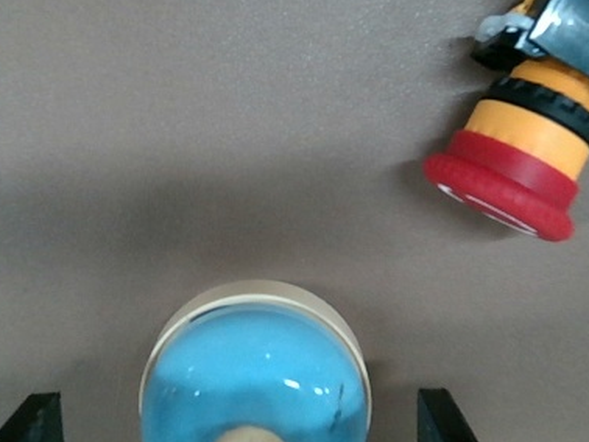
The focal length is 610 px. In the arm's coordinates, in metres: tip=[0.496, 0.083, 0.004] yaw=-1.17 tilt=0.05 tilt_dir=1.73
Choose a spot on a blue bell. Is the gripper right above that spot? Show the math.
Blue bell: pixel (256, 428)
Spot straight below the gripper: (239, 402)
Offset right in the image ≈ 0.007 m
Offset up in the image ≈ 0.008 m (as if seen from straight overhead; perspective puts the point's pixel below the landing spot)
Image right, in the arm's axes = (cos(yaw), sin(yaw)) = (cos(-1.17), sin(-1.17)) = (0.390, -0.921)
Image up, in the arm's axes = (-sin(yaw), cos(yaw)) = (0.921, 0.390)
Move = offset right * image right + offset up * image up = 0.007 * (0.390, -0.921) + 0.008 * (0.921, 0.390) = (0.010, -0.003) m
Target = tip + move = (0.496, 0.083) + (0.010, -0.003) = (0.506, 0.080) m
Length of the move = sqrt(0.010^2 + (-0.003)^2) = 0.010 m
Lined up (within 0.02 m)? 0.010 < 0.02, so yes
